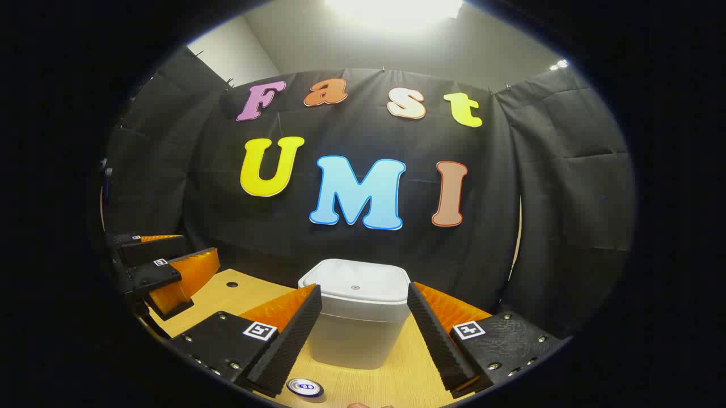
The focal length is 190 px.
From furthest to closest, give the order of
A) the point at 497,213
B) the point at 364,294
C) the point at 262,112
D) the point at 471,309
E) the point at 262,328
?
the point at 262,112, the point at 497,213, the point at 364,294, the point at 471,309, the point at 262,328

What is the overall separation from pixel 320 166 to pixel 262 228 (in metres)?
0.387

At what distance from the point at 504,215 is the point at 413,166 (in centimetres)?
47.8

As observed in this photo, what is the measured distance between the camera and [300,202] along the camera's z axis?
0.673 m

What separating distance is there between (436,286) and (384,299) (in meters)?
0.587

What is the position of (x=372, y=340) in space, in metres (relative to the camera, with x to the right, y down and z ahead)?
(0.015, 0.261, 0.238)

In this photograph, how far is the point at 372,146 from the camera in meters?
0.671

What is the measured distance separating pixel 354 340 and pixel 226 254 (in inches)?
31.44

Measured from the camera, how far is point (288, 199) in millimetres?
674

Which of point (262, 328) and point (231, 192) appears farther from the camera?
point (231, 192)

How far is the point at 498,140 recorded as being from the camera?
632 mm

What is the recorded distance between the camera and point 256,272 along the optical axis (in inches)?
27.48

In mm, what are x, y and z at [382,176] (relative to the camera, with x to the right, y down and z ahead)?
(64, -137, 651)

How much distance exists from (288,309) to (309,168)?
656mm

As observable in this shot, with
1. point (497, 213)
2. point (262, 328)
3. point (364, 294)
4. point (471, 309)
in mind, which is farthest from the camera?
point (497, 213)

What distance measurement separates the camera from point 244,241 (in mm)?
680

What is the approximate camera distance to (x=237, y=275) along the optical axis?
671mm

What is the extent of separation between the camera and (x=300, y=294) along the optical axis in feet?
0.394

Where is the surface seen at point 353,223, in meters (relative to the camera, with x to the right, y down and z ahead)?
(-0.040, 0.058, 0.654)

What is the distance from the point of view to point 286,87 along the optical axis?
0.706 metres

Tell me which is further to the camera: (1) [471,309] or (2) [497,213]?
(2) [497,213]

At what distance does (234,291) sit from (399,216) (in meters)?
0.749
